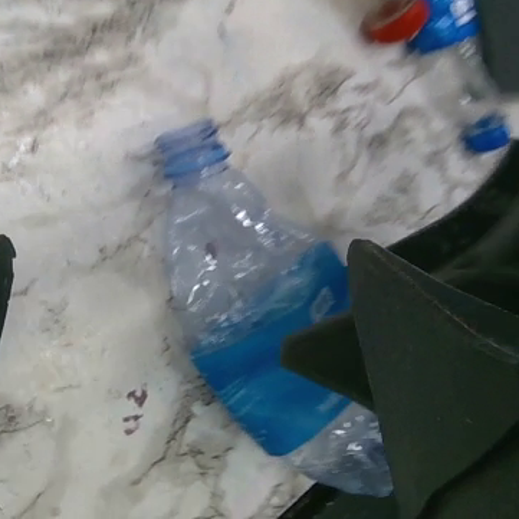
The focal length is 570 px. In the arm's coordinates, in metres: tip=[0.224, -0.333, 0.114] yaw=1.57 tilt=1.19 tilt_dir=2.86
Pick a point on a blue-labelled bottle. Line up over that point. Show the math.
Blue-labelled bottle: at (255, 278)
Going straight down, the gripper lands at: (39, 274)
Error right in the image ~ 0.097 m
Error up in the image ~ 0.001 m
Image right, in the arm's axes = (cos(yaw), sin(yaw)) = (cos(1.57), sin(1.57)) = (0.001, 1.000)
Image up, in the arm's axes = (-sin(yaw), cos(yaw)) = (-1.000, 0.001)
Move = error right * image right + error up * image up = 0.097 * (0.001, 1.000) + 0.001 * (-1.000, 0.001) = (-0.001, 0.097) m
New position = tip + move = (0.224, -0.333) + (-0.001, 0.097) = (0.223, -0.236) m
Distance to move = sqrt((-0.001)**2 + 0.097**2) = 0.097 m
Lined up before the move (within 0.02 m)? 0.097 >= 0.02, so no
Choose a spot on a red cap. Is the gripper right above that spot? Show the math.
Red cap: at (403, 16)
Going straight down, the gripper lands at: (39, 274)
Error right in the image ~ 0.218 m
Error up in the image ~ 0.174 m
Image right, in the arm's axes = (cos(yaw), sin(yaw)) = (cos(1.57), sin(1.57)) = (0.001, 1.000)
Image up, in the arm's axes = (-sin(yaw), cos(yaw)) = (-1.000, 0.001)
Move = error right * image right + error up * image up = 0.218 * (0.001, 1.000) + 0.174 * (-1.000, 0.001) = (-0.174, 0.218) m
New position = tip + move = (0.224, -0.333) + (-0.174, 0.218) = (0.050, -0.115) m
Distance to move = sqrt((-0.174)**2 + 0.218**2) = 0.279 m
Lined up (within 0.02 m)? 0.279 >= 0.02, so no
